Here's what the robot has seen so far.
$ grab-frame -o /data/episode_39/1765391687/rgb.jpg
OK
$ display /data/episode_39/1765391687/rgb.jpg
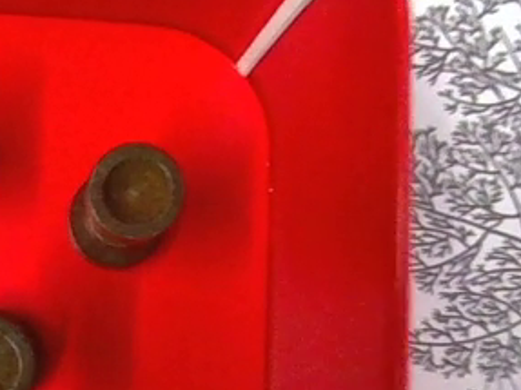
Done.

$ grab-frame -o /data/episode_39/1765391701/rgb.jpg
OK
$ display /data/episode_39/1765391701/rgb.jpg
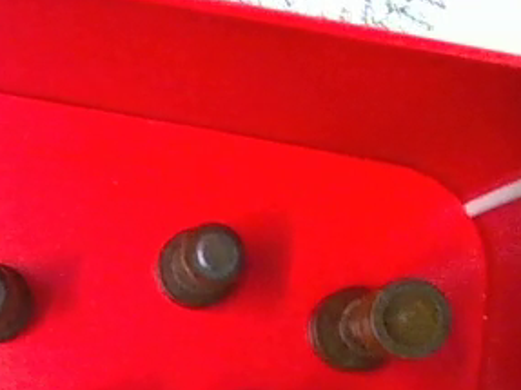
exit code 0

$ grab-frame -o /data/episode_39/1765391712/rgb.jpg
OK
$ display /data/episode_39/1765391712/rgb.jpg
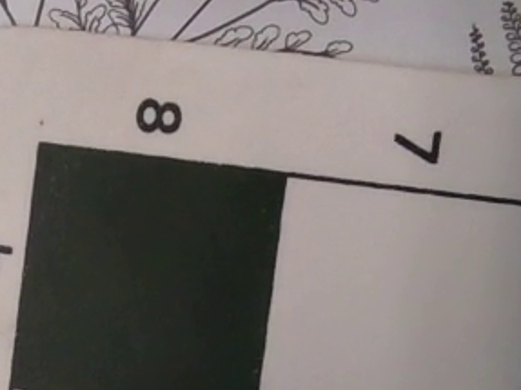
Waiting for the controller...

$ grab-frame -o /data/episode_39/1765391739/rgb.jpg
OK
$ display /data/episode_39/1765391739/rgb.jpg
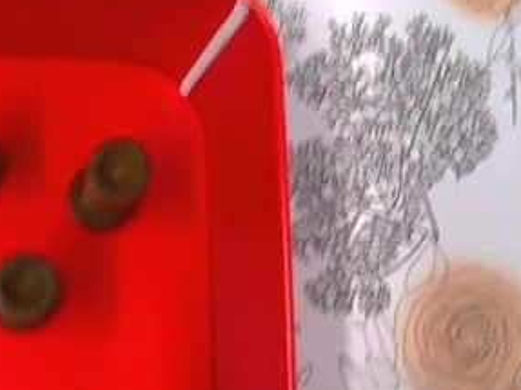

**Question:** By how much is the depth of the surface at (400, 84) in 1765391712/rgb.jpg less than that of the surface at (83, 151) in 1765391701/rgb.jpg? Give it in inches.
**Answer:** 1.4

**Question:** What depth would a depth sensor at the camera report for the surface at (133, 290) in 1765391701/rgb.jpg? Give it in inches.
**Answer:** 6.0

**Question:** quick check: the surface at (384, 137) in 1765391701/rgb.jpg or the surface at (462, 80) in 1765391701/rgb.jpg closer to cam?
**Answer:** surface at (462, 80) in 1765391701/rgb.jpg

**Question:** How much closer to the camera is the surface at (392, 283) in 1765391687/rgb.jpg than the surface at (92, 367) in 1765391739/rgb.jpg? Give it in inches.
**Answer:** 3.6

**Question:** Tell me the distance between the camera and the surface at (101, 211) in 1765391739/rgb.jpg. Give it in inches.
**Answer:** 6.7

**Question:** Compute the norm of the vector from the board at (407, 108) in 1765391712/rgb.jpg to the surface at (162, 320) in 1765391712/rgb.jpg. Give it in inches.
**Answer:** 1.8

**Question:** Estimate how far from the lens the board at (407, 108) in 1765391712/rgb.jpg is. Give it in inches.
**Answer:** 4.8

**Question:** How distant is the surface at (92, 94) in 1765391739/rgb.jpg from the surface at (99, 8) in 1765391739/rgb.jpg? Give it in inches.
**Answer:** 1.3

